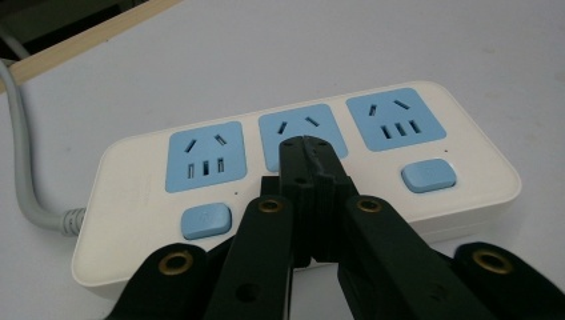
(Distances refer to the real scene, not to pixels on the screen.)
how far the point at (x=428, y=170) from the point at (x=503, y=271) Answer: The distance is about 5.7 cm.
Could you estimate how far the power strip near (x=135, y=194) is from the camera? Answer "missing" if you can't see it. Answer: The depth is 11.9 cm.
